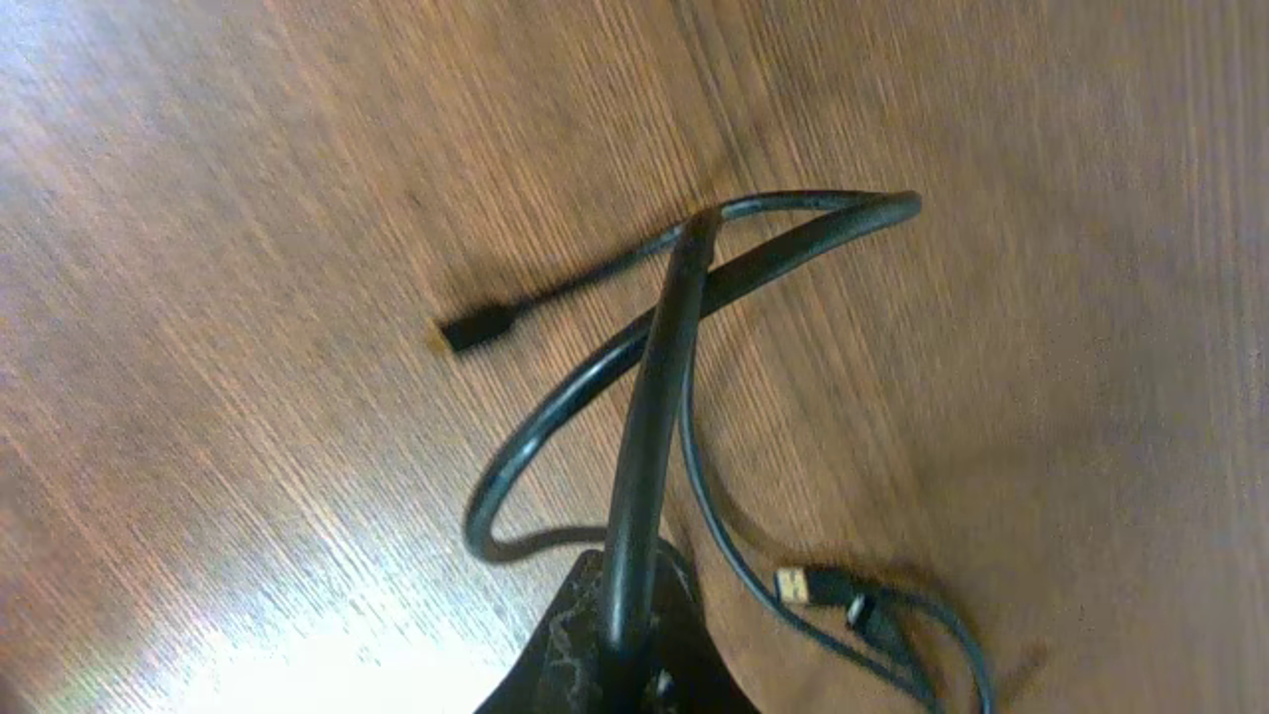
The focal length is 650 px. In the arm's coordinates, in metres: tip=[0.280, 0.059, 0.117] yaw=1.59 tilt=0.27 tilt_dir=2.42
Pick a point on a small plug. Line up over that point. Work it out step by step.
Small plug: at (482, 326)
Going straight down, the gripper lands at: (562, 358)
Gap right in the picture ≈ -0.026 m
Gap up in the picture ≈ 0.011 m
Picture right, in the arm's axes = (cos(yaw), sin(yaw)) = (cos(1.59), sin(1.59)) = (-0.019, 1.000)
Picture up, in the arm's axes = (-sin(yaw), cos(yaw)) = (-1.000, -0.019)
Move = gap right * picture right + gap up * picture up = -0.026 * (-0.019, 1.000) + 0.011 * (-1.000, -0.019) = (-0.011, -0.026) m
Goal = tip + move = (0.280, 0.059) + (-0.011, -0.026) = (0.269, 0.033) m
Length of the move = sqrt((-0.011)^2 + (-0.026)^2) = 0.028 m
Lined up already (within 0.02 m)? 0.028 >= 0.02, so no
